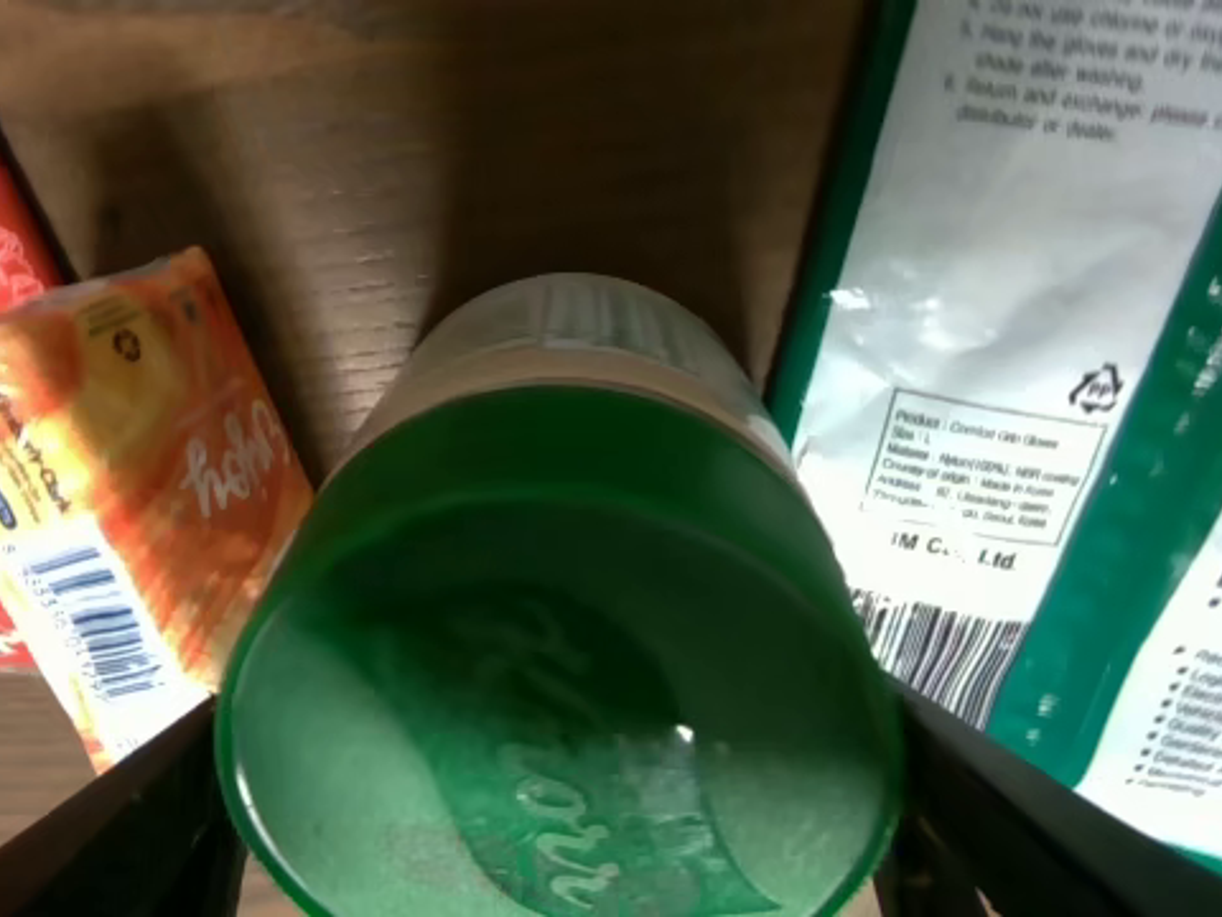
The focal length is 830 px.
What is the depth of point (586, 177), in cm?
13.6
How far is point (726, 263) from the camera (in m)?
0.140
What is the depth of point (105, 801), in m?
0.070
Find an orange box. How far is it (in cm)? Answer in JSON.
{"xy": [82, 416], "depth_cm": 10.7}
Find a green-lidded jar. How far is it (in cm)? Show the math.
Location: (563, 714)
Edge pixels: (266, 596), (846, 596)
Apparent span = 846 - 266 = 580 px
Actual span: about 5.1 cm
Depth = focal length * actual span / apparent span = 830 * 5.1 / 580 = 7.3 cm
